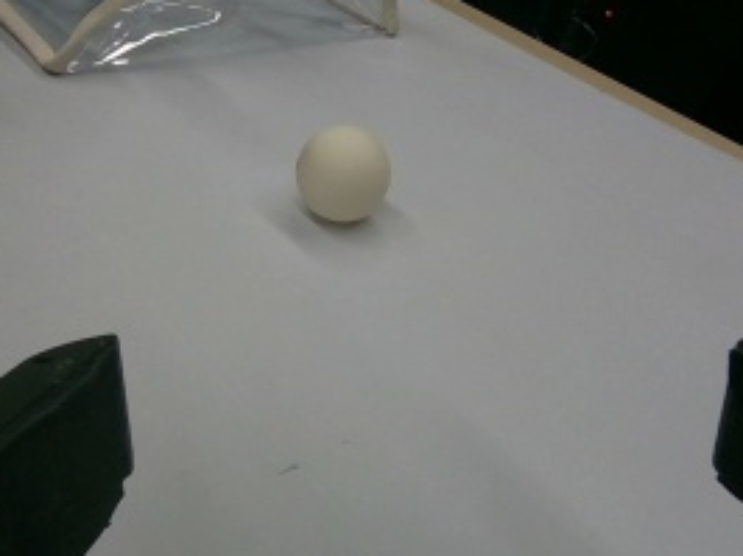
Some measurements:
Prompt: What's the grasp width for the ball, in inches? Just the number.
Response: 1.5

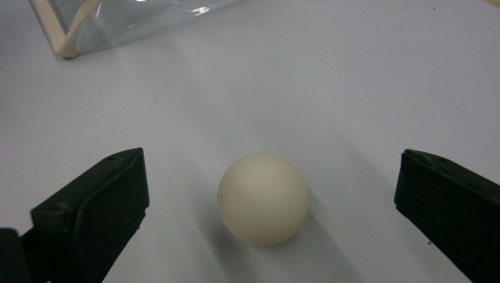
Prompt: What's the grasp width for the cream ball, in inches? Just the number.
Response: 1.5

